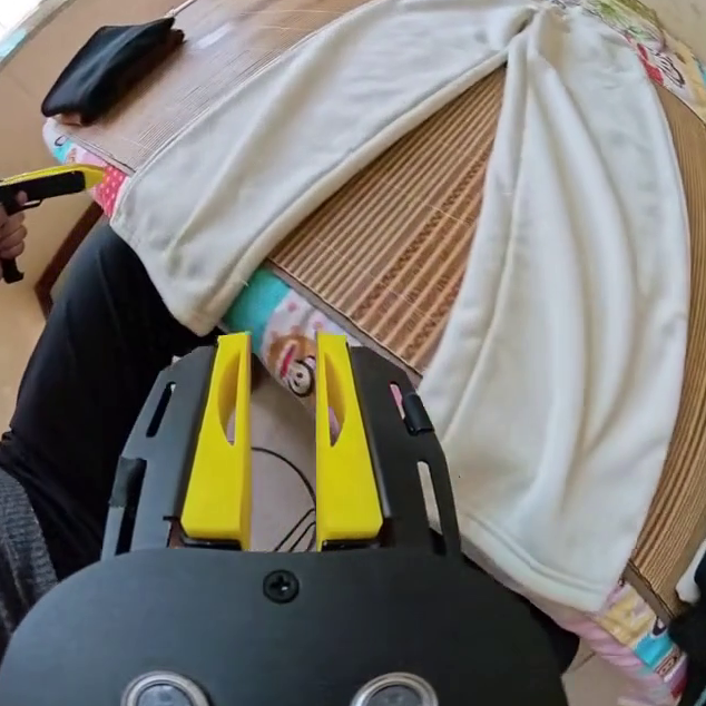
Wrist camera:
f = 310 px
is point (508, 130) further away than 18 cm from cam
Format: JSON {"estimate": true}
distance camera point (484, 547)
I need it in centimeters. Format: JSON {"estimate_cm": 18.4}
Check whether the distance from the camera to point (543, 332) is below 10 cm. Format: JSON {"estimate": false}
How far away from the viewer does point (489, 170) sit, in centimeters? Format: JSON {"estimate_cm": 23.8}
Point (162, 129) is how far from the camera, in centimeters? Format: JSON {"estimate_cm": 35.5}
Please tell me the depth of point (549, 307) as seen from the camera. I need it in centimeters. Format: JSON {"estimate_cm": 21.5}
